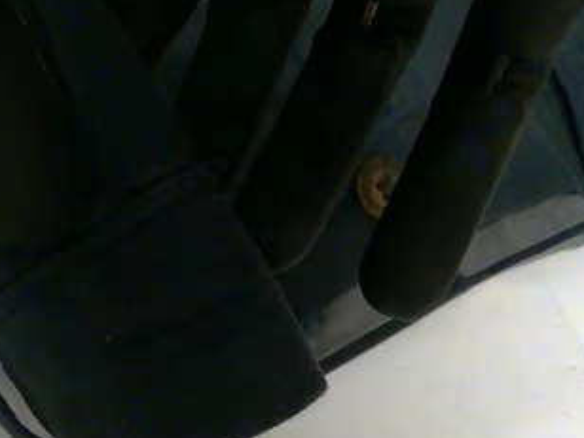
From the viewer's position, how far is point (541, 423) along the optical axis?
0.219 m

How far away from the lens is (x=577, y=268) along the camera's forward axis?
10.01 inches

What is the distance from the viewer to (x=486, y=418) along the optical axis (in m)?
0.211

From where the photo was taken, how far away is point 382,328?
0.207m

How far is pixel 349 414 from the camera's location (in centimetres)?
19.2

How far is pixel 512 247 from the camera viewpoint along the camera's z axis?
0.244 meters

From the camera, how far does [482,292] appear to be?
0.757 ft

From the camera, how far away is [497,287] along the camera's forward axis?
235 mm
